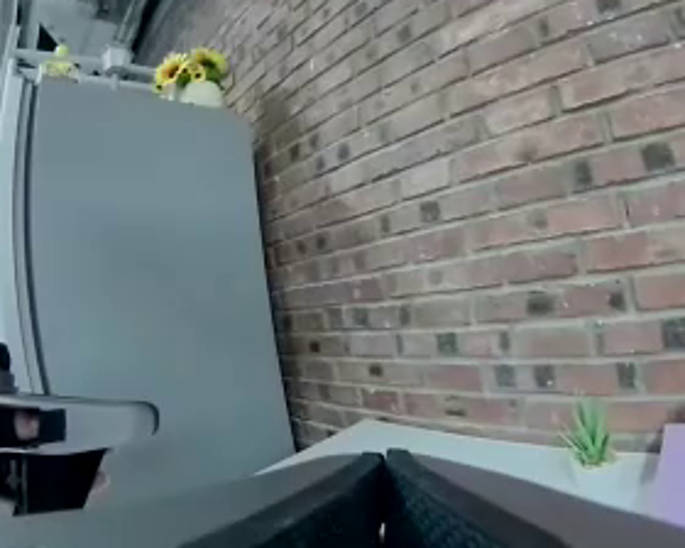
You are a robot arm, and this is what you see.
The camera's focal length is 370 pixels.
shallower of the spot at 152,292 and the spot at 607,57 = spot at 607,57
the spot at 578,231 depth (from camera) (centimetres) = 45
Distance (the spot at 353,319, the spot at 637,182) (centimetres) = 58
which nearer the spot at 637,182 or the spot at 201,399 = spot at 637,182
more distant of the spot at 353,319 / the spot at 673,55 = spot at 353,319
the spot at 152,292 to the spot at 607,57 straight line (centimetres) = 87
